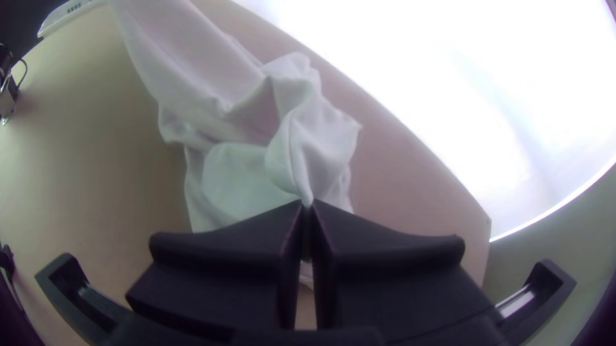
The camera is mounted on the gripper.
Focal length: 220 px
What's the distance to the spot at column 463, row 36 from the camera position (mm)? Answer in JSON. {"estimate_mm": 398}
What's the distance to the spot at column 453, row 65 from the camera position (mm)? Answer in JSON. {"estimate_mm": 457}
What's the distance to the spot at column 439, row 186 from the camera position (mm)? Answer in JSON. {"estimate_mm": 356}
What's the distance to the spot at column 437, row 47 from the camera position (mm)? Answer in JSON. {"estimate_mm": 462}
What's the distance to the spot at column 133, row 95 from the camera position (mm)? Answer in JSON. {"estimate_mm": 246}
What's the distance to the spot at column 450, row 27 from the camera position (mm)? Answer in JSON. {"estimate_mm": 410}
